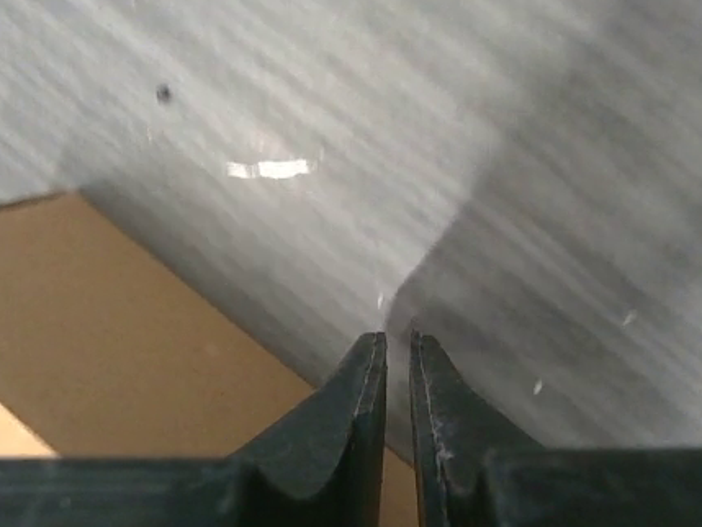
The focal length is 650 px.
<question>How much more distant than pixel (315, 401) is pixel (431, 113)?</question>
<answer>Approx. 3.7 centimeters.</answer>
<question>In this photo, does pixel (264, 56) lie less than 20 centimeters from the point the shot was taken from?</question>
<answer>Yes.</answer>
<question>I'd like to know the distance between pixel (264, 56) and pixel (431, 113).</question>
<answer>Approx. 4.2 centimeters.</answer>
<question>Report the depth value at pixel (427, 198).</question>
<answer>Approx. 14.4 centimeters.</answer>
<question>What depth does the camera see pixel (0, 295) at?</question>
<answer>Approx. 14.3 centimeters.</answer>
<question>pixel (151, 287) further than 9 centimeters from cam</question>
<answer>Yes.</answer>
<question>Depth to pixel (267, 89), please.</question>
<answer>Approx. 15.2 centimeters.</answer>
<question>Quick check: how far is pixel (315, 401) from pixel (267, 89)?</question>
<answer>Approx. 8.2 centimeters.</answer>
